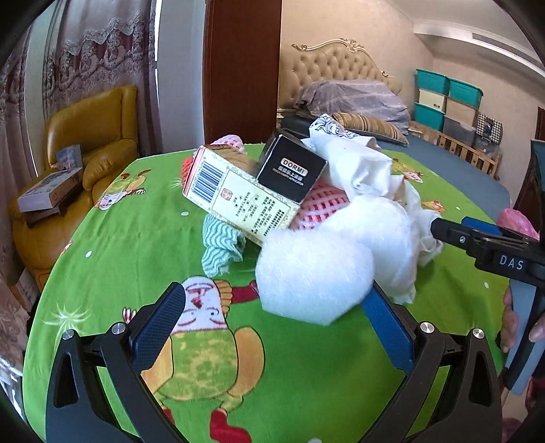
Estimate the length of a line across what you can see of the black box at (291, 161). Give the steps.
True size: about 4.1 cm
Endpoints: (273, 191), (303, 143)
Size in the image = sqrt((303 - 273)^2 + (191 - 143)^2) = 57 px
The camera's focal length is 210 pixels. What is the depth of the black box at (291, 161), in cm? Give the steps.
Depth = focal length * true size / size in the image = 210 * 4.1 / 57 = 15.1 cm
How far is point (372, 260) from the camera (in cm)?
9.7
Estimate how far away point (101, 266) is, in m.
0.17
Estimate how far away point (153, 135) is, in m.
1.38
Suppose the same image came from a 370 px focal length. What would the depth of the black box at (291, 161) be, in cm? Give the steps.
Depth = focal length * true size / size in the image = 370 * 4.1 / 57 = 26.6 cm
